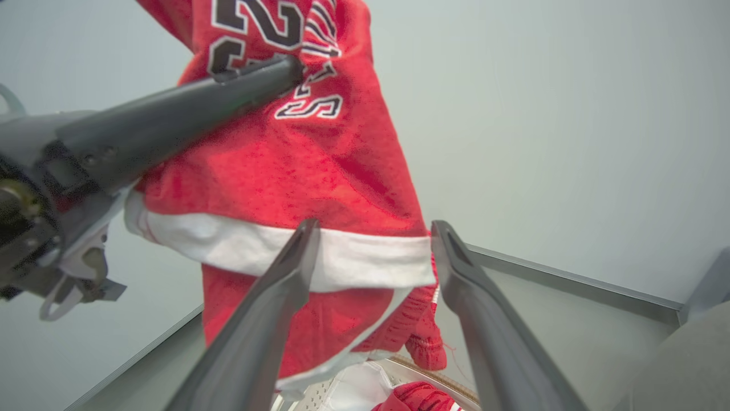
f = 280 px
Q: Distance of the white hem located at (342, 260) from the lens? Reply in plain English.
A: In camera coordinates, the white hem located at (342, 260) has a depth of 4.7 inches.
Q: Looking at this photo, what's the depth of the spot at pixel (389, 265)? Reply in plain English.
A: In this image, the depth of the spot at pixel (389, 265) is roughly 4.7 inches.
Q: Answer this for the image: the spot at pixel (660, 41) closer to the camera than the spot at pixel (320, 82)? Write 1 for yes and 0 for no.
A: 0
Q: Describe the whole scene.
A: A red garment with white trim and printed characters hangs in front of a robot gripper, with a dark mechanical arm reaching in from the left. Below it, more red and white fabric sits in a light-coloured container. The background is made up of plain, pale grey surfaces.
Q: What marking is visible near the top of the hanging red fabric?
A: Black lettering and numbering with white outlines
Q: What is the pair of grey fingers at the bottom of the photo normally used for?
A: They are used for gripping and picking up objects.
